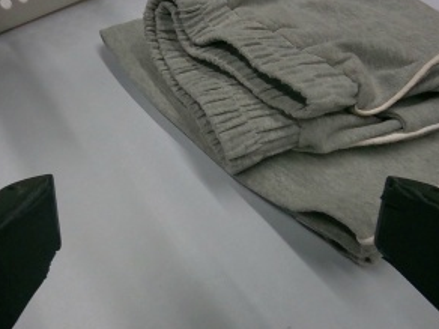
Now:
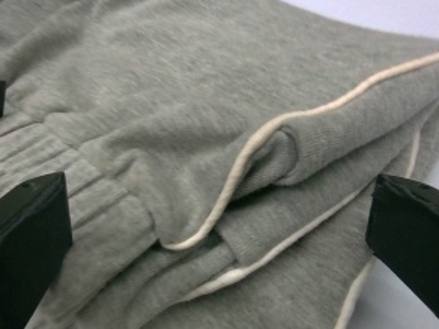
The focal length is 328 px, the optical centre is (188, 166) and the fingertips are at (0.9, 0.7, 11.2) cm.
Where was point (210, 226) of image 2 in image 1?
[391, 104]
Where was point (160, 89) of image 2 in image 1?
[348, 37]
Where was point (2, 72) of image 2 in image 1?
[233, 0]
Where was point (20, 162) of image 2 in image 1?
[270, 42]
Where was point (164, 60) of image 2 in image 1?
[344, 26]
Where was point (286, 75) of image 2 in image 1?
out of view
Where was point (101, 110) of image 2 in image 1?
[313, 34]
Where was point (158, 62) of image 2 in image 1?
[339, 26]
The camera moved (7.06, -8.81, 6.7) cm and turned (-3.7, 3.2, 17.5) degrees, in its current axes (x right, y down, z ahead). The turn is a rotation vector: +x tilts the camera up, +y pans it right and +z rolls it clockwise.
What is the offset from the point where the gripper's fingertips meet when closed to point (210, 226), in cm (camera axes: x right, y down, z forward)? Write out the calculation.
Same point in image 1: (391, 104)
Lens distortion: small
Without the rotation = (391, 104) rotated by (3.7, -3.2, -17.5) degrees = (340, 29)
Parallax in y = 29 - 226 = -197 px
Pixels from centre = 29 - 166 = -137 px
Depth = (focal length × move down - pixels from centre × move ahead) / parallax = (328 × (-8.81) - (-137) × 6.7) / (-197) = (-2889.68 - (-917.9)) / (-197) = -1971.78 / (-197) = 10.0 cm
Right of the camera = (x - centre x) × depth / focal length = (210 - 188) × 10.0 / 328 = 0.7 cm
Down from the camera = (y - centre y) × depth / focal length = (226 - 166) × 10.0 / 328 = 1.8 cm
Offset = (right, down, depth) - fingertips = (0.7, 1.8, 10.0) - (0.9, 0.7, 11.2) = (-0.2, 1.1, -1.2) cm
Between the fingers? yes
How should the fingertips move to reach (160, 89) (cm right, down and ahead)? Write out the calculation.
Same point in image 1: (348, 37)
Lens distortion: small
Without the rotation = (348, 37) rotated by (3.7, -3.2, -17.5) degrees = (282, -25)
Parallax in x = 282 - 160 = 122 px
Pixels from centre = 282 - 188 = 94 px
Depth = (focal length × move right - pixels from centre × move ahead) / parallax = (328 × 7.06 - 94 × 6.7) / 122 = (2315.68 - 629.8) / 122 = 1685.88 / 122 = 13.8 cm
Right of the camera = (x - centre x) × depth / focal length = (160 - 188) × 13.8 / 328 = -1.2 cm
Down from the camera = (y - centre y) × depth / focal length = (89 - 166) × 13.8 / 328 = -3.2 cm
Offset = (right, down, depth) - fingertips = (-1.2, -3.2, 13.8) - (0.9, 0.7, 11.2) = (-2.1, -3.9, 2.6) cm
Between the fingers? no
